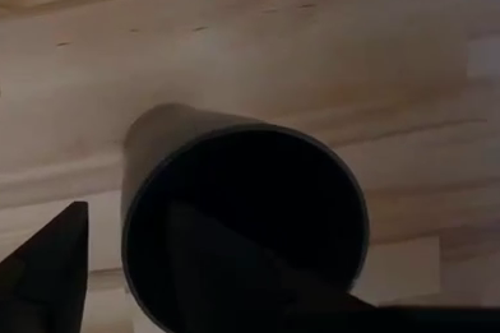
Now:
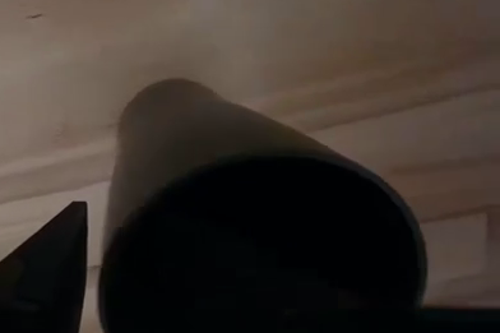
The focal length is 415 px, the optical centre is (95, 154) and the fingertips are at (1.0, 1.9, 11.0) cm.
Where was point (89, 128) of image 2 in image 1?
[99, 143]
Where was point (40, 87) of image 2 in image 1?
[59, 104]
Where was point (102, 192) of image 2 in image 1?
[111, 201]
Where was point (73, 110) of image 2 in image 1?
[85, 127]
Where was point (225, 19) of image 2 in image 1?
[216, 58]
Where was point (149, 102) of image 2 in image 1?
[153, 117]
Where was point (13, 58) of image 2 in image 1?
[39, 78]
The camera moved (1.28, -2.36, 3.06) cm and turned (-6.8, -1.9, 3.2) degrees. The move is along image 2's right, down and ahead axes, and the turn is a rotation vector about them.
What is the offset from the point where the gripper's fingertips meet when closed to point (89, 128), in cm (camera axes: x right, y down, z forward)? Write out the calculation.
In image 1: (99, 143)
Lens distortion: small
Without the rotation = (99, 143) rotated by (6.8, 1.9, -3.2) degrees = (111, 93)
Disparity in y = 93 - 128 = -35 px
Pixels from centre = 93 - 154 = -61 px
Depth = (focal length * move down - pixels from centre * move ahead) / disparity = (415 * (-2.36) - (-61) * 3.06) / (-35) = (-979.4 - (-186.66)) / (-35) = -792.74 / (-35) = 22.6 cm
Right of the camera = (x - centre x) * depth / focal length = (89 - 95) * 22.6 / 415 = -0.3 cm
Down from the camera = (y - centre y) * depth / focal length = (128 - 154) * 22.6 / 415 = -1.4 cm
Offset = (right, down, depth) - fingertips = (-0.3, -1.4, 22.6) - (1.0, 1.9, 11.0) = (-1.3, -3.3, 11.6) cm
Between the fingers? no
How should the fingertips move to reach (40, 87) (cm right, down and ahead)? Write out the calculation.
In image 1: (59, 104)
Lens distortion: small
Without the rotation = (59, 104) rotated by (6.8, 1.9, -3.2) degrees = (68, 55)
Disparity in y = 55 - 87 = -32 px
Pixels from centre = 55 - 154 = -99 px
Depth = (focal length * move down - pixels from centre * move ahead) / disparity = (415 * (-2.36) - (-99) * 3.06) / (-32) = (-979.4 - (-302.94)) / (-32) = -676.46 / (-32) = 21.1 cm
Right of the camera = (x - centre x) * depth / focal length = (40 - 95) * 21.1 / 415 = -2.8 cm
Down from the camera = (y - centre y) * depth / focal length = (87 - 154) * 21.1 / 415 = -3.4 cm
Offset = (right, down, depth) - fingertips = (-2.8, -3.4, 21.1) - (1.0, 1.9, 11.0) = (-3.8, -5.3, 10.1) cm
Between the fingers? no
